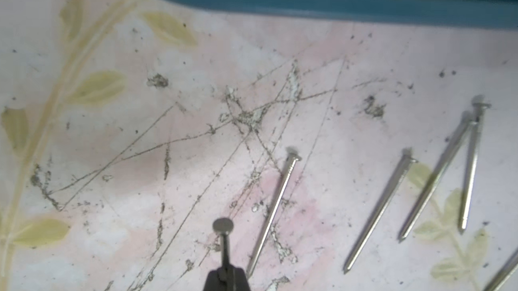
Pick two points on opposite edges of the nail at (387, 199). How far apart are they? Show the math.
Physical size ≈ 7.3 cm
Endpoints: (352, 267), (412, 151)
Apparent size = √((412 − 352)² + (267 − 151)²) = 131 px
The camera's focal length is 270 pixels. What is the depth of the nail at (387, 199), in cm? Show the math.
Distance = focal length × physical size ÷ apparent size = 270 × 7.3 ÷ 131 = 15.0 cm
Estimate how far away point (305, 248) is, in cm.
15.7
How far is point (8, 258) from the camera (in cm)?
14.4
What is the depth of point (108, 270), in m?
0.150
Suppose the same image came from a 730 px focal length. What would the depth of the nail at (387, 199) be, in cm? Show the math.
Distance = focal length × physical size ÷ apparent size = 730 × 7.3 ÷ 131 = 40.7 cm
